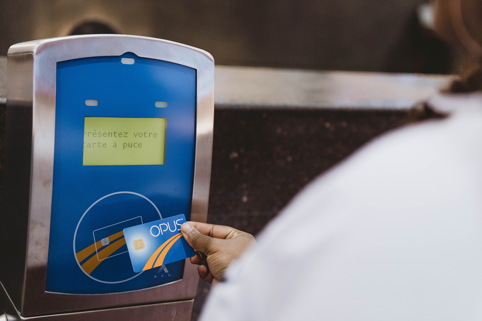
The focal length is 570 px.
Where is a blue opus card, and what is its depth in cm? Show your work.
Pixel: (157, 243)
Opposite edges: (129, 251), (182, 236)
Apparent span = sqrt((182 - 129)^2 + (251 - 236)^2) = 55 px
Physical span ≈ 7.4 cm
Distance from the camera = focal length * physical span / apparent span = 570 * 7.4 / 55 = 76.7 cm
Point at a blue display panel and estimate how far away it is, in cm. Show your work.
Pixel: (116, 185)
Opposite edges: (93, 293), (138, 57)
Apparent span = sqrt((138 - 93)^2 + (293 - 57)^2) = 240 px
Physical span ≈ 32.3 cm
Distance from the camera = focal length * physical span / apparent span = 570 * 32.3 / 240 = 76.7 cm
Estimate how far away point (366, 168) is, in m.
0.484
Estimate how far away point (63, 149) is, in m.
0.730
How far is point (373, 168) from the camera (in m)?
0.483
